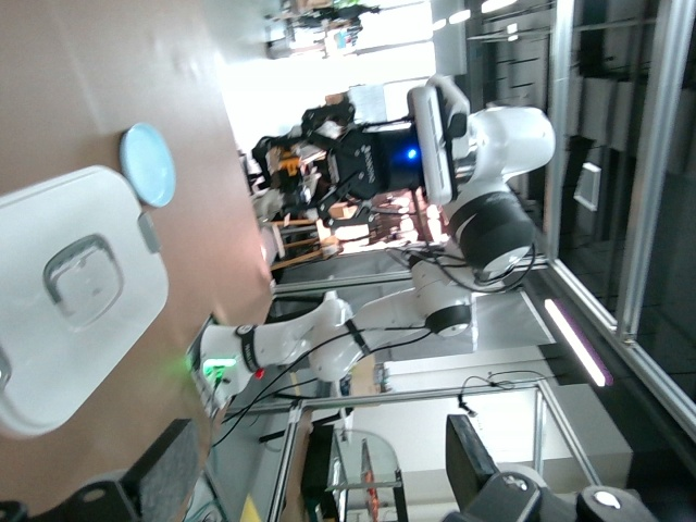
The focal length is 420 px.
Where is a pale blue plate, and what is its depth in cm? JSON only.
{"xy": [146, 157], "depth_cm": 96.3}
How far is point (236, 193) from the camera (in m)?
1.55
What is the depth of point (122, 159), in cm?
87.9
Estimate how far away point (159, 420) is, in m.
0.90
